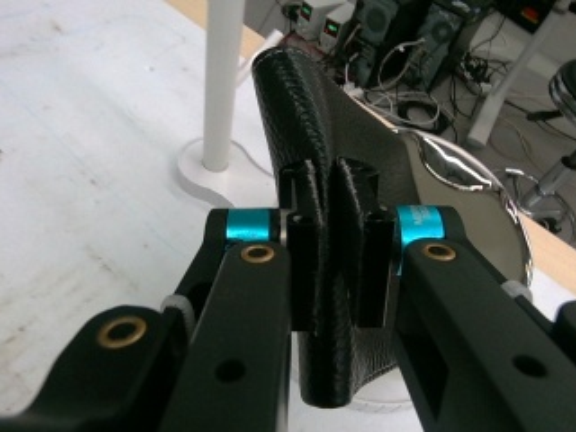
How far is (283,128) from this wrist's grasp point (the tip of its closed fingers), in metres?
0.05

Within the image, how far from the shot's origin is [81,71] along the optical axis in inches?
14.18

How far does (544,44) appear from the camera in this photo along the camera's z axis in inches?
55.43

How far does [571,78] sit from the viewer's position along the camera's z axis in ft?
2.78

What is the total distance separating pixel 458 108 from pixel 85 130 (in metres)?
1.66

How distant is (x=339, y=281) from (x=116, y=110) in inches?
11.76

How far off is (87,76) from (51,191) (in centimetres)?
13.8

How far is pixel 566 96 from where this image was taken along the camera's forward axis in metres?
0.84

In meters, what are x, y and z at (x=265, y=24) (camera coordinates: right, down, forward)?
(-0.106, -0.906, 1.843)

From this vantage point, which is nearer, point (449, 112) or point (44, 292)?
point (44, 292)

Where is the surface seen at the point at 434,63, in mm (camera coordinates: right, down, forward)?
(584, -606, 1543)

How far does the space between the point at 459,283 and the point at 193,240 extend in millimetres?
226

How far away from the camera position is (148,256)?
25.9 centimetres

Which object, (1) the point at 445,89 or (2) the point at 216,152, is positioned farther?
(1) the point at 445,89

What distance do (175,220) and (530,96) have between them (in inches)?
81.63

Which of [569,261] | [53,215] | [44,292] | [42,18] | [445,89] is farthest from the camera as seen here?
[445,89]

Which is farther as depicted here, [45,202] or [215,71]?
[45,202]

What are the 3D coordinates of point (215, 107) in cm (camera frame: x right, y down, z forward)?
(-4.8, -7.1, 25.6)

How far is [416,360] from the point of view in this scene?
7.6cm

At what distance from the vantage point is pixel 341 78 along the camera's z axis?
159.5 centimetres

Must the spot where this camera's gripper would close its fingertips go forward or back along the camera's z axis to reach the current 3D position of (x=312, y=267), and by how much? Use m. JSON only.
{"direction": "back", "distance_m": 0.021}

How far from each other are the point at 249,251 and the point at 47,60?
385 mm

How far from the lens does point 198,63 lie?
399 millimetres

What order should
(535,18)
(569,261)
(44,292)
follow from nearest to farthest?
1. (44,292)
2. (569,261)
3. (535,18)

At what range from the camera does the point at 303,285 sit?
0.09 meters

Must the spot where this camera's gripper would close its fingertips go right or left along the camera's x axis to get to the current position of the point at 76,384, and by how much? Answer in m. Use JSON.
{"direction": "left", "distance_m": 0.037}

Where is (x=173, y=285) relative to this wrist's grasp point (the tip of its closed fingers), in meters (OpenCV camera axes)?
(-0.083, 0.038, 0.138)
